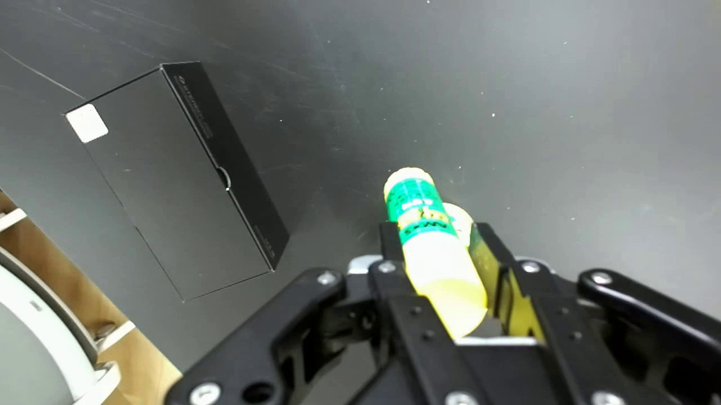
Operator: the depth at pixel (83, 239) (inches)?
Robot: 18.5 in
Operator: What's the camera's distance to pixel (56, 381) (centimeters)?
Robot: 80.5 cm
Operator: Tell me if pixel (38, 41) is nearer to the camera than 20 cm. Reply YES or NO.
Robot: NO
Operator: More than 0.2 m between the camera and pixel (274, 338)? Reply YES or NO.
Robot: NO
